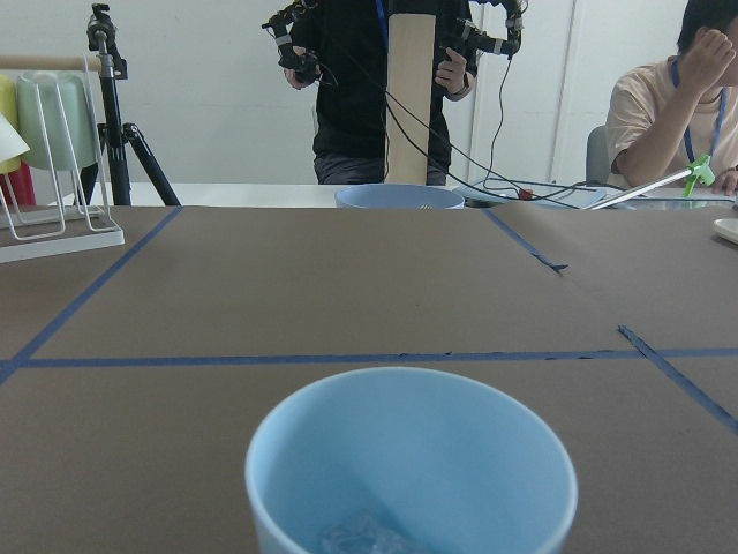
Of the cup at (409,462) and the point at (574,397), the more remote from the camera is the point at (574,397).
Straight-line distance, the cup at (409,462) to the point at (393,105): 1175mm.
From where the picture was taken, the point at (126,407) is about 284mm away.
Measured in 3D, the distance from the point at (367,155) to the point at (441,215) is 923mm.
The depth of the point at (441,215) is 691mm.
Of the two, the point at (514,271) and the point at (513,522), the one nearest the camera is the point at (513,522).
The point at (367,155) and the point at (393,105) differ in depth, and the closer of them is the point at (393,105).
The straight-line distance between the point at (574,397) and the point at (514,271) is 208mm.
